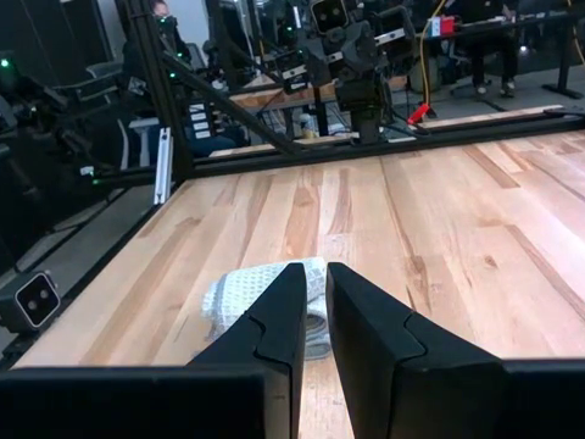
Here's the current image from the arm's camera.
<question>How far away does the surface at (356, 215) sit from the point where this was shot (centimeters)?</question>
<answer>It's roughly 52.5 centimeters from the lens.</answer>
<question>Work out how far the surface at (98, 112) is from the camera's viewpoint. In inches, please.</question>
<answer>Roughly 32.8 inches.</answer>
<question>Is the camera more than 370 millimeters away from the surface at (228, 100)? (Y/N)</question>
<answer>Y</answer>
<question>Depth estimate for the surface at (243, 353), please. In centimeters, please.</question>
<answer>That's 6.0 centimeters.</answer>
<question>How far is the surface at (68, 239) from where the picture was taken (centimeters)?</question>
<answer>Somewhere near 277.2 centimeters.</answer>
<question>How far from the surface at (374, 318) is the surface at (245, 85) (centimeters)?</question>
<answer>The distance is about 203.7 centimeters.</answer>
